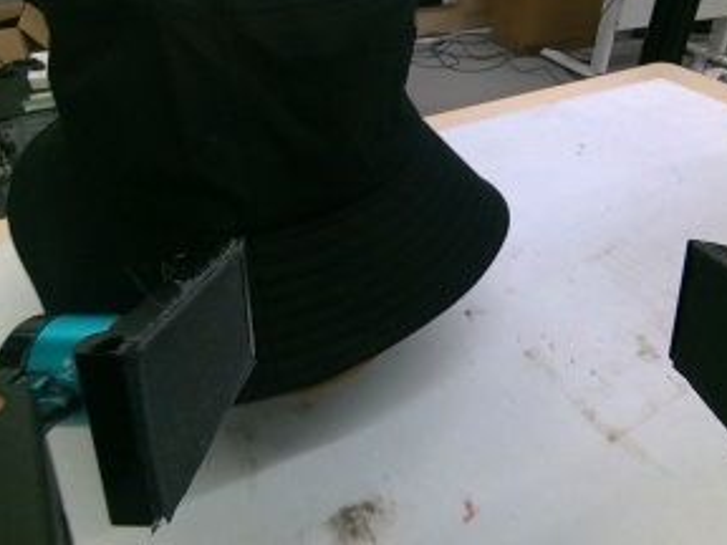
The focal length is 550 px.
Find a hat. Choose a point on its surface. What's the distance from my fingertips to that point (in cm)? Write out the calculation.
Where the fingertips would meet: pixel (456, 278), depth ≈ 11.4 cm
Hat: pixel (241, 132), depth ≈ 20.2 cm
Forward = object depth - fingertip depth = 20.2 - 11.4 = 8.8 cm
Right of the fingertips ≈ -7.2 cm
Down from the fingertips ≈ -4.8 cm
Distance = √(forward² + right² + down²) = √(8.8² + (-7.2)² + (-4.8)²) = 12.3 cm
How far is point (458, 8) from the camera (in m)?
2.92
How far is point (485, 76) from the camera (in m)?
2.48
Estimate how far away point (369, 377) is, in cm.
33.1
